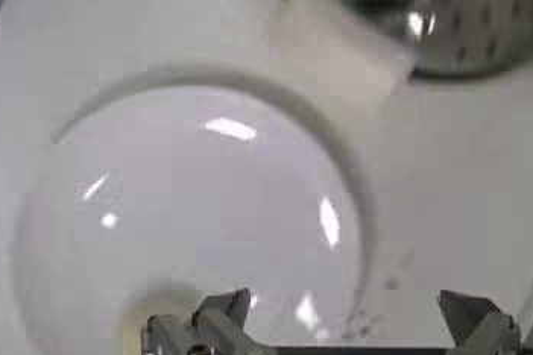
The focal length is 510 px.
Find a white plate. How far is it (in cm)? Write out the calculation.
Pixel: (190, 202)
Edges: (22, 308), (339, 173)
Size in the image = √((339 − 22)² + (308 − 173)²) = 345 px
Actual size ≈ 30.8 cm
Distance = focal length × actual size / size in the image = 510 × 30.8 / 345 = 45.5 cm
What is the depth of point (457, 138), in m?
0.518
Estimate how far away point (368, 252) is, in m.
0.510
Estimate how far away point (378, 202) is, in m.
0.508
